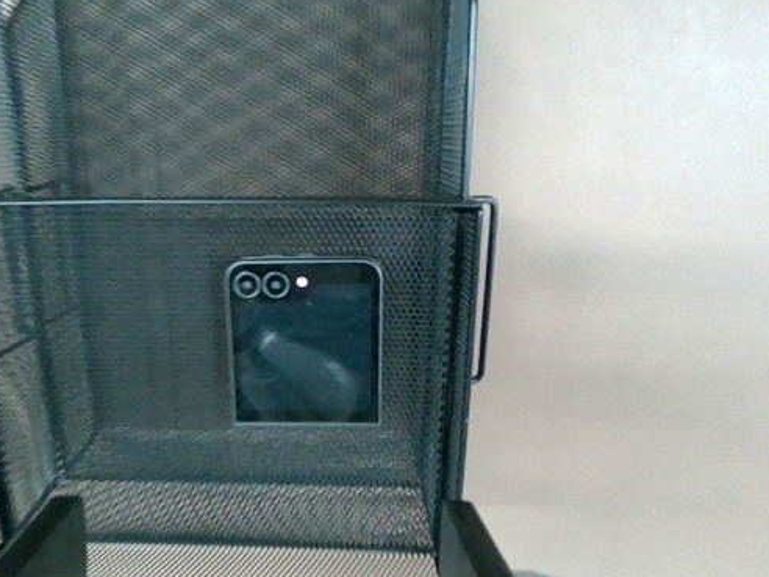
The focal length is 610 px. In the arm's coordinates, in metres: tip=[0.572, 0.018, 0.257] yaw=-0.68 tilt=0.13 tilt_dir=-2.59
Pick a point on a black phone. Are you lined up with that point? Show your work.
Black phone: at (330, 330)
Going straight down, the gripper lands at: (305, 291)
Error right in the image ≈ 0.017 m
Error up in the image ≈ -0.025 m
Image right, in the arm's axes = (cos(yaw), sin(yaw)) = (cos(-0.68), sin(-0.68)) = (0.778, -0.629)
Image up, in the arm's axes = (-sin(yaw), cos(yaw)) = (0.629, 0.778)
Move = error right * image right + error up * image up = 0.017 * (0.778, -0.629) + (-0.025) * (0.629, 0.778) = (-0.002, -0.030) m
New position = tip + move = (0.572, 0.018) + (-0.002, -0.030) = (0.570, -0.012) m
Distance to move = sqrt((-0.002)^2 + (-0.030)^2) = 0.030 m
Lined up (within 0.02 m)? 0.030 >= 0.02, so no
